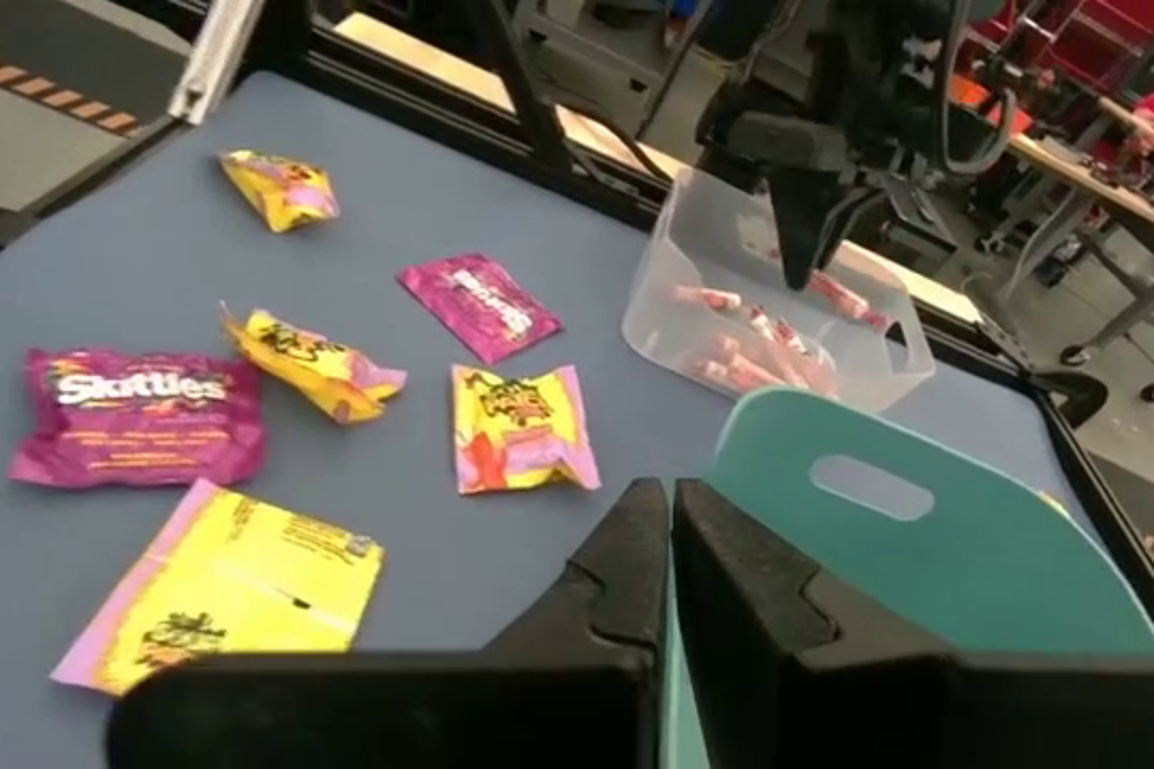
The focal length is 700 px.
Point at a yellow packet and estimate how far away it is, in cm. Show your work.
Position in the image: (328, 370)
Endpoints: (225, 330), (380, 401)
Apparent size = √((380 − 225)² + (401 − 330)²) = 170 px
Actual size ≈ 7.2 cm
Distance from the camera = focal length × actual size ÷ apparent size = 700 × 7.2 ÷ 170 = 29.6 cm
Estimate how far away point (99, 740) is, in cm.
20.5
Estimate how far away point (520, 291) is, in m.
0.446
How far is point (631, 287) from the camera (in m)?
0.505
